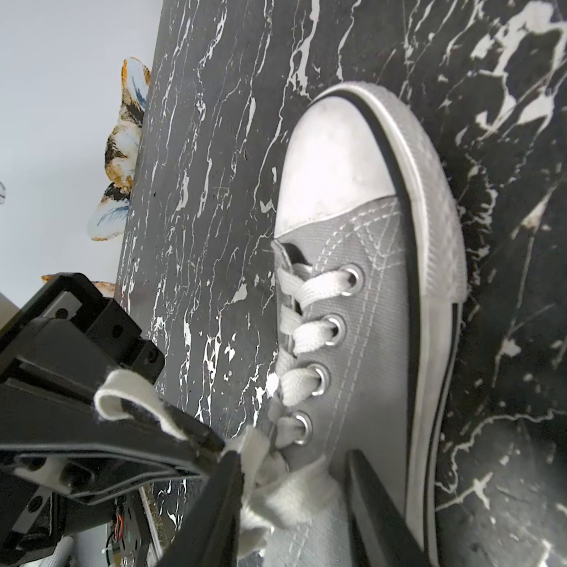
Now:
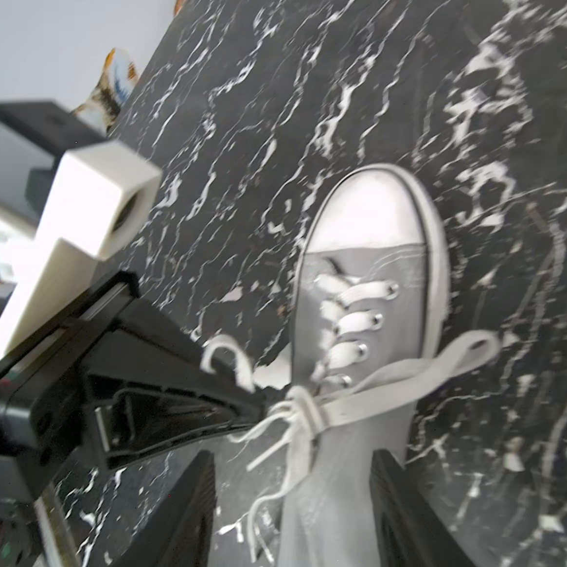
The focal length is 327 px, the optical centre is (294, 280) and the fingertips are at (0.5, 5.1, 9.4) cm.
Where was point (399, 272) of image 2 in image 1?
[360, 250]
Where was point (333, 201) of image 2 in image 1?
[287, 161]
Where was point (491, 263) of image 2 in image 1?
[542, 186]
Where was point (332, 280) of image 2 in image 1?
[286, 276]
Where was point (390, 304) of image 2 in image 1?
[352, 302]
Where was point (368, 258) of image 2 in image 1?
[322, 237]
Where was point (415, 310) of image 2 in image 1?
[394, 301]
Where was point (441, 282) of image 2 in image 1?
[439, 245]
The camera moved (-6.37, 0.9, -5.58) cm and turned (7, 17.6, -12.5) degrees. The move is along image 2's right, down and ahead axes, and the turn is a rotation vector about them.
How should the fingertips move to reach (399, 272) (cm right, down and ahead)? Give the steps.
Same point in image 1: (360, 250)
Lens distortion: small
Corrected for the turn = (360, 250) rotated by (-7, -17.6, 12.5) degrees = (260, 294)
Shift in x = 260 - 399 = -139 px
Pixels from centre = 260 - 294 = -34 px
Depth = (focal length · move right - pixels from centre · move ahead) / shift = (327 · (-6.37) - (-34) · (-5.58)) / (-139) = (-2082.99 - 189.72) / (-139) = -2272.71 / (-139) = 16.4 cm
Right of the camera = (x - centre x) · depth / focal length = (399 - 294) · 16.4 / 327 = 5.3 cm
Down from the camera = (y - centre y) · depth / focal length = (272 - 280) · 16.4 / 327 = -0.4 cm
Offset = (right, down, depth) - fingertips = (5.3, -0.4, 16.4) - (0.5, 5.1, 9.4) = (4.8, -5.5, 7.0) cm
Between the fingers? no
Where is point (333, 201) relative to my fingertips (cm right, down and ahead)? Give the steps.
Same point in image 1: (287, 161)
Lens distortion: small
Corrected for the turn = (287, 161) rotated by (-7, -17.6, 12.5) degrees = (208, 191)
Shift in x = 208 - 333 = -125 px
Pixels from centre = 208 - 294 = -86 px
Depth = (focal length · move right - pixels from centre · move ahead) / shift = (327 · (-6.37) - (-86) · (-5.58)) / (-125) = (-2082.99 - 479.88) / (-125) = -2562.87 / (-125) = 20.5 cm
Right of the camera ≈ 2.4 cm
Down from the camera ≈ -4.6 cm
Offset = (right, down, depth) - fingertips = (2.4, -4.6, 20.5) - (0.5, 5.1, 9.4) = (1.9, -9.7, 11.1) cm
Between the fingers? no
